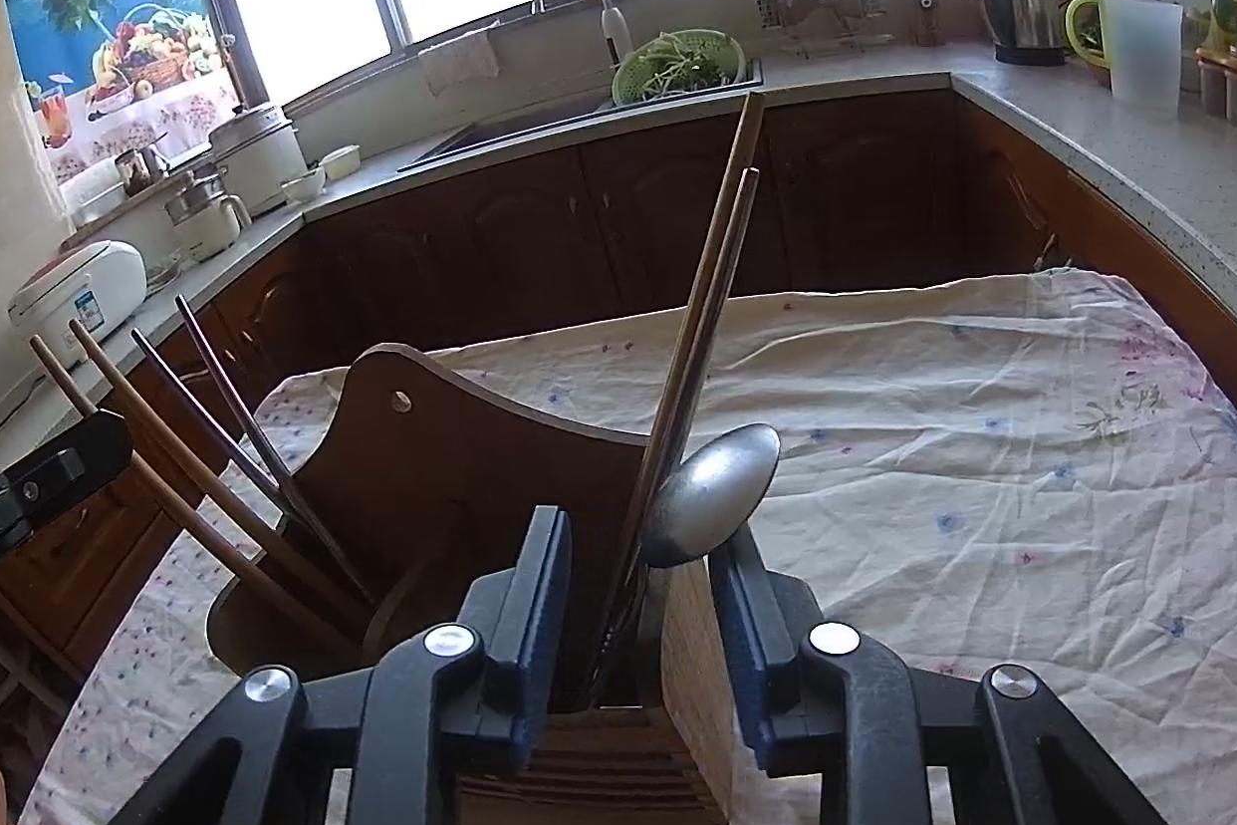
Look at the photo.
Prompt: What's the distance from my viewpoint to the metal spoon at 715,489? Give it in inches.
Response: Roughly 4.3 in.

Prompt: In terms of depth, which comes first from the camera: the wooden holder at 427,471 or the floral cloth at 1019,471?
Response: The wooden holder.

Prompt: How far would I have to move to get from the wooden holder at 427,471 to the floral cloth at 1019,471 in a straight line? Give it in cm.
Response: Roughly 29.1 cm.

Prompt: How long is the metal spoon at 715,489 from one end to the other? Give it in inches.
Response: Roughly 1.4 in.

